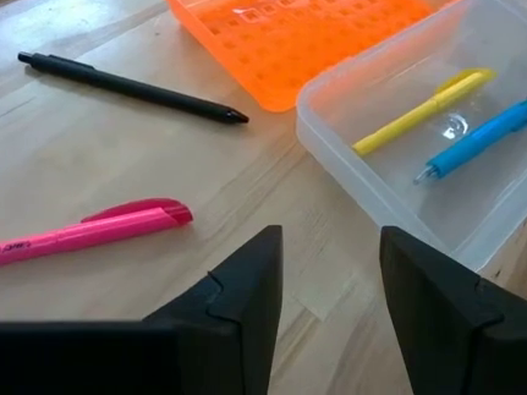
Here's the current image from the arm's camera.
<question>Horizontally speaking, is the blue pen at pixel 522,114 right of the tool tip? (yes/no)</question>
<answer>Yes.</answer>
<question>How far am I from the pink highlighter at pixel 140,218, measured at the fingertips?</question>
<answer>About 4.9 in.</answer>
<question>What planar nudge makes the fingers point straight at the yellow pen at pixel 471,78?</question>
<answer>4.5 in to the right, 1.0 in up.</answer>
<question>Distance of the black pen at pixel 55,65 from the gripper fingertips?</question>
<answer>About 8.8 in.</answer>
